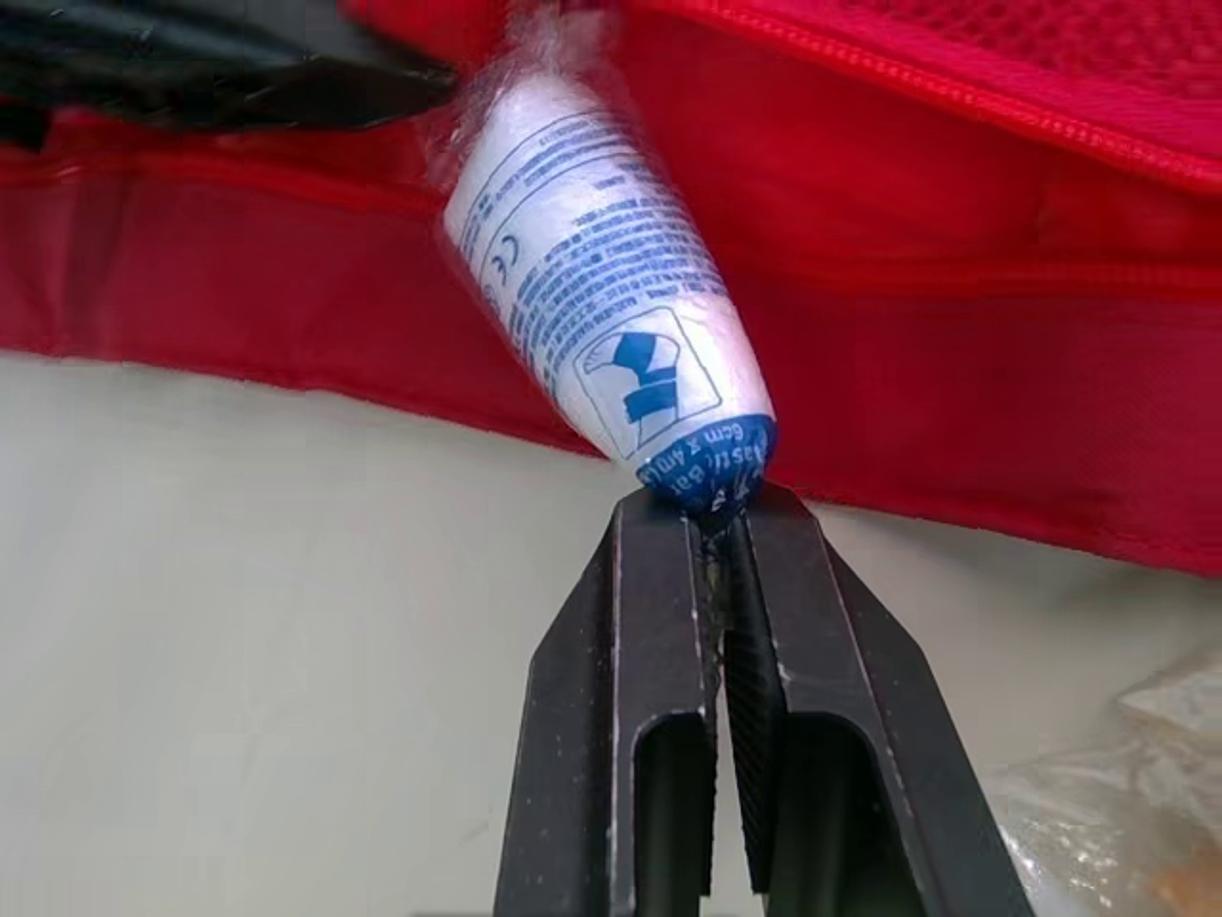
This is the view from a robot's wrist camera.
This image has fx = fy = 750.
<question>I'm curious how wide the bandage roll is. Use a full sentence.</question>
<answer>To fit around the bandage roll, the fingers should spread 1.1 inches.</answer>
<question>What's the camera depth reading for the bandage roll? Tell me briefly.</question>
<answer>The depth at the bandage roll is 3.6 inches.</answer>
